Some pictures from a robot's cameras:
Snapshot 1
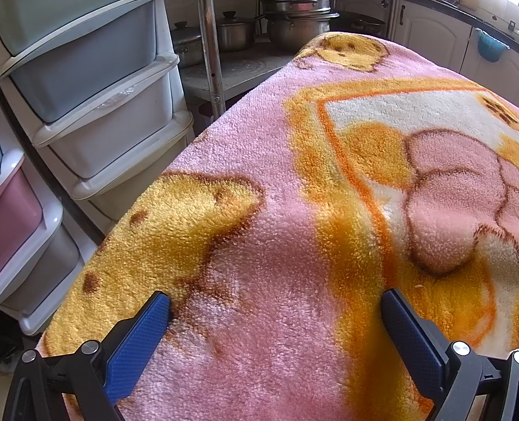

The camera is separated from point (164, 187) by 0.147 metres.
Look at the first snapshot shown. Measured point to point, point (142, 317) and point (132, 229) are 0.059 metres apart.
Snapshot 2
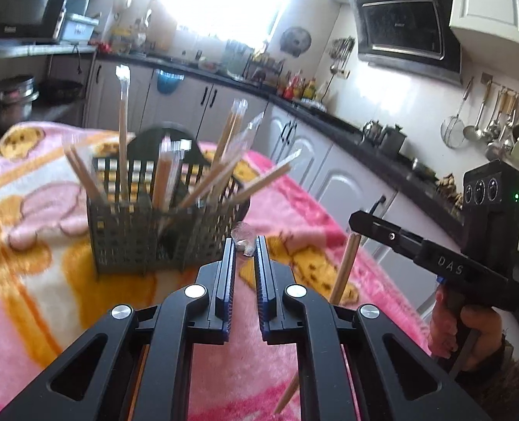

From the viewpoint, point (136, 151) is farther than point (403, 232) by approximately 0.071 metres.
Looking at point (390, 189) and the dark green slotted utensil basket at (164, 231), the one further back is point (390, 189).
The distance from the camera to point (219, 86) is 1.388 metres.
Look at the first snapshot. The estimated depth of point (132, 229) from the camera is 0.128 metres.
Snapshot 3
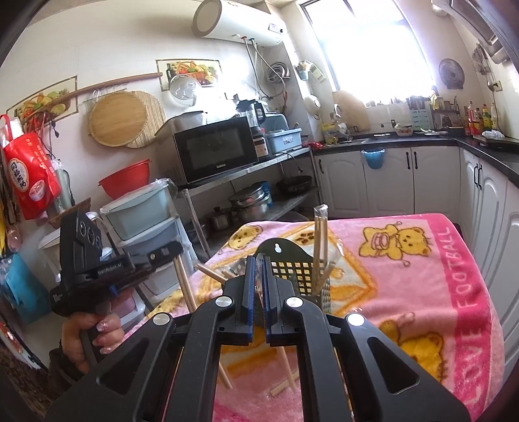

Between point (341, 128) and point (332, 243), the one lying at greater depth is point (341, 128).
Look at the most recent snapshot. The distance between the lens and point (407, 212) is 1.231 metres.
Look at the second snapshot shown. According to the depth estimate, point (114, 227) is 0.196 metres from the camera.
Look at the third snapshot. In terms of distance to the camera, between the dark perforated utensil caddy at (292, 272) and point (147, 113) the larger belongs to point (147, 113).
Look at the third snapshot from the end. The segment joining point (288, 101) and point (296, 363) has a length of 0.194 metres.
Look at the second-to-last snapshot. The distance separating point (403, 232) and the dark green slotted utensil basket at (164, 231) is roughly 0.224 metres.
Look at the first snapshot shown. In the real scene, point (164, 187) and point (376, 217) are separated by 0.122 metres, point to point.
